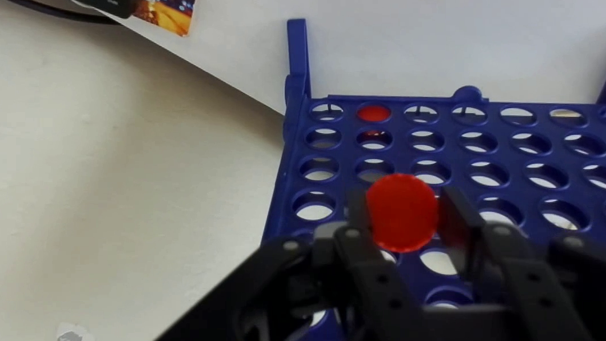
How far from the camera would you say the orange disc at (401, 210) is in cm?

Approximately 16.2 cm.

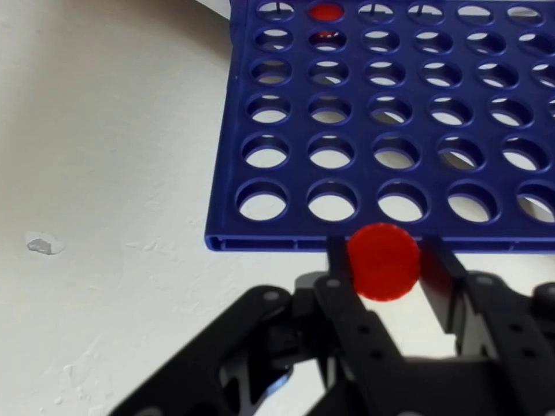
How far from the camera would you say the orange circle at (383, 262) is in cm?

Approximately 15.9 cm.

